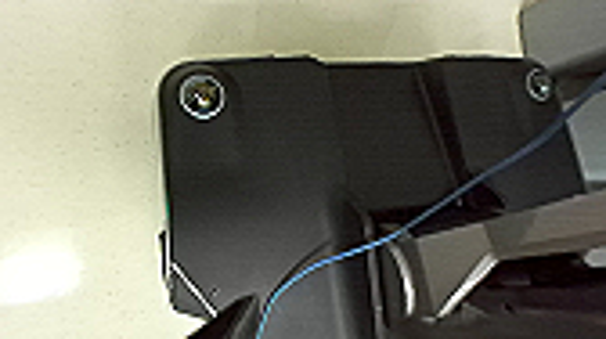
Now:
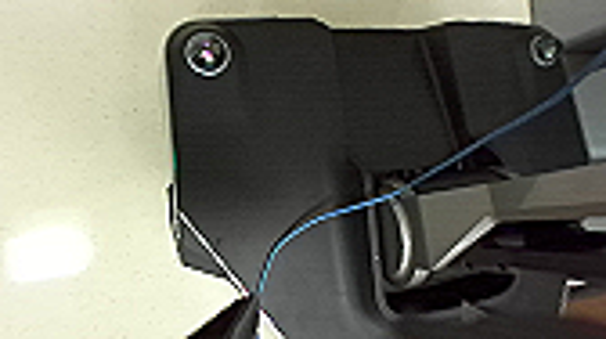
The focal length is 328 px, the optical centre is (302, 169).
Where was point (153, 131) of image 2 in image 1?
[145, 163]
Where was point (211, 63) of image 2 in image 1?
[205, 106]
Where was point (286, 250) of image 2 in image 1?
[283, 300]
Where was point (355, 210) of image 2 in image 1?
[355, 254]
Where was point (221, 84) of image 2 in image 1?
[216, 127]
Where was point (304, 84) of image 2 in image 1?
[301, 124]
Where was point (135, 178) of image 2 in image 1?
[126, 211]
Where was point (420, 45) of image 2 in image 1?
[416, 79]
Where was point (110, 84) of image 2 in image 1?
[101, 115]
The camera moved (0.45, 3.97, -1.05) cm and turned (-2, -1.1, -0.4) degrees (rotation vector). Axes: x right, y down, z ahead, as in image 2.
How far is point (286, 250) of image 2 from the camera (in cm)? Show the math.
Match in image 1: (283, 300)
Lens distortion: small
Without the rotation = (283, 300) rotated by (2, 1.1, 0.4) degrees = (289, 287)
Parallax in y = 287 − 250 = 37 px
Pixels from centre = 287 − 169 = 118 px
Depth = (focal length × move down − pixels from centre × move ahead) / parallax = (328 × 3.97 − 118 × (-1.05)) / 37 = (1302.16 − (-123.9)) / 37 = 1426.06 / 37 = 38.5 cm
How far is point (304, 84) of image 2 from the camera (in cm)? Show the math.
Match in image 1: (301, 124)
Lens distortion: small
Without the rotation = (301, 124) rotated by (2, 1.1, 0.4) degrees = (308, 112)
Parallax in y = 112 − 84 = 28 px
Pixels from centre = 112 − 169 = -57 px
Depth = (focal length × move down − pixels from centre × move ahead) / parallax = (328 × 3.97 − (-57) × (-1.05)) / 28 = (1302.16 − 59.85) / 28 = 1242.31 / 28 = 44.4 cm
